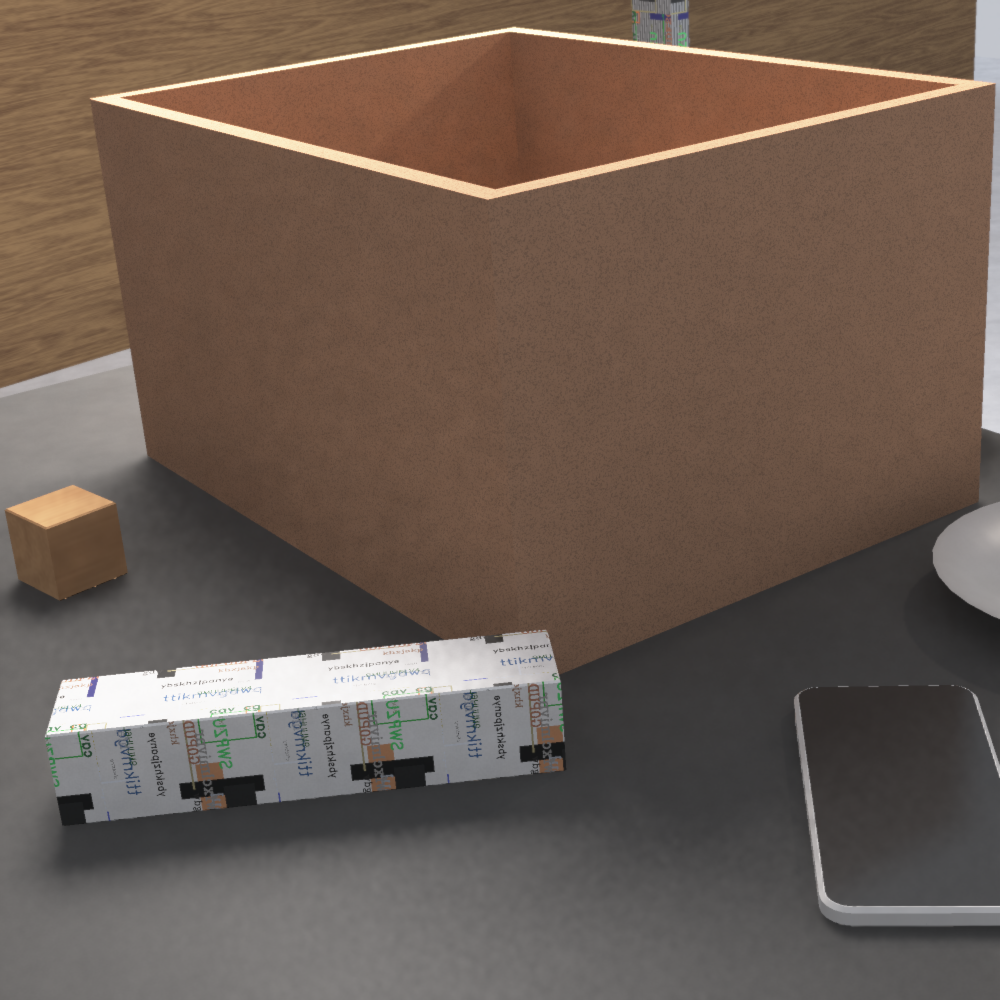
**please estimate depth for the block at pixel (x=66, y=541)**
873 millimeters

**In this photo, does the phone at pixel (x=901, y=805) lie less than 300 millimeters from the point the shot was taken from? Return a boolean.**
False

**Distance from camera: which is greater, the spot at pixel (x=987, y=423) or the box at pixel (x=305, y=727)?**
The spot at pixel (x=987, y=423)

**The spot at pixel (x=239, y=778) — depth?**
682 millimeters

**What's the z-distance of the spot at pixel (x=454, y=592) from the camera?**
788 millimeters

